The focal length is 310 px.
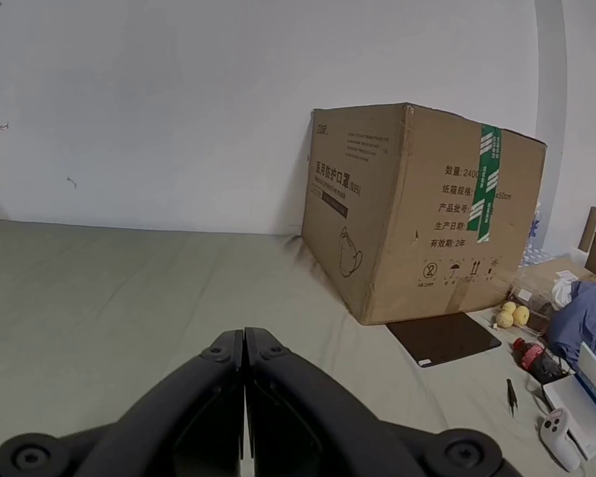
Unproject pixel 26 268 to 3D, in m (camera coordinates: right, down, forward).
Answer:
(-0.748, 0.114, 0.624)

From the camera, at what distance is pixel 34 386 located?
0.339 metres

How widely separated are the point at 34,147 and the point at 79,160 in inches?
8.73

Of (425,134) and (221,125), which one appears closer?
(425,134)

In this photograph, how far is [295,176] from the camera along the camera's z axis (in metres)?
1.161

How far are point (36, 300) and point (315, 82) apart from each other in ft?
3.702

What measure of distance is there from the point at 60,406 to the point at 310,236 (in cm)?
92.9

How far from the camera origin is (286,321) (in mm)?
682

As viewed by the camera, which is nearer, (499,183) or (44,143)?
(499,183)

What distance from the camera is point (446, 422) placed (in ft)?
1.454

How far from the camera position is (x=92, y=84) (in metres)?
0.834

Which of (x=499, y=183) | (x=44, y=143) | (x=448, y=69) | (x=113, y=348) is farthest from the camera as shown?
(x=448, y=69)

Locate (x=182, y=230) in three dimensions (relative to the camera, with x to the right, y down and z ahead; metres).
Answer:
(-0.445, -0.027, 1.131)

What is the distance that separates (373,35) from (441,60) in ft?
1.159

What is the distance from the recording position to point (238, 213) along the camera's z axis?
115.6 centimetres

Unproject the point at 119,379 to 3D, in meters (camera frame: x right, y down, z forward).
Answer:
(-0.288, 0.250, 0.427)

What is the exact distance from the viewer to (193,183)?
3.515ft

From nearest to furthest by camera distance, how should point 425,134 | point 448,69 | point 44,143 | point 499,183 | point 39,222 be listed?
point 425,134 < point 499,183 < point 44,143 < point 39,222 < point 448,69

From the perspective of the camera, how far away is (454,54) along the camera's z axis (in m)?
1.113

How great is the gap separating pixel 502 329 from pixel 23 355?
110.2cm

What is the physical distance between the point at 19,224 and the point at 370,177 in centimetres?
127.5

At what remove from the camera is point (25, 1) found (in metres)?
0.599

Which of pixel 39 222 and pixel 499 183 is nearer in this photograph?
pixel 499 183
